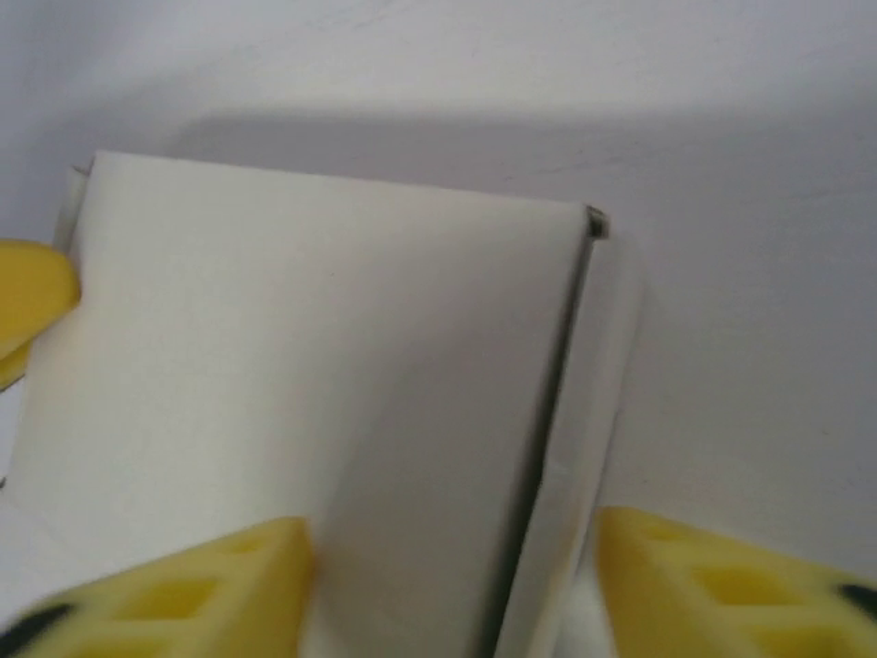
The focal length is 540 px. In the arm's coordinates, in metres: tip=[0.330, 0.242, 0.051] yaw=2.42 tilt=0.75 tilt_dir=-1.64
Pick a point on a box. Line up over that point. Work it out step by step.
Box: at (317, 357)
Going straight down, the gripper lands at: (447, 532)
Gap right in the image: about -0.022 m
Gap up in the image: about 0.031 m
Image right, in the arm's axes = (cos(yaw), sin(yaw)) = (cos(2.42), sin(2.42)) = (-0.751, 0.661)
Image up, in the arm's axes = (-sin(yaw), cos(yaw)) = (-0.661, -0.751)
Move = gap right * image right + gap up * image up = -0.022 * (-0.751, 0.661) + 0.031 * (-0.661, -0.751) = (-0.004, -0.038) m
New position = tip + move = (0.330, 0.242) + (-0.004, -0.038) = (0.326, 0.204) m
Length of the move = sqrt((-0.004)^2 + (-0.038)^2) = 0.038 m
Lined up already (within 0.02 m)? 0.038 >= 0.02, so no
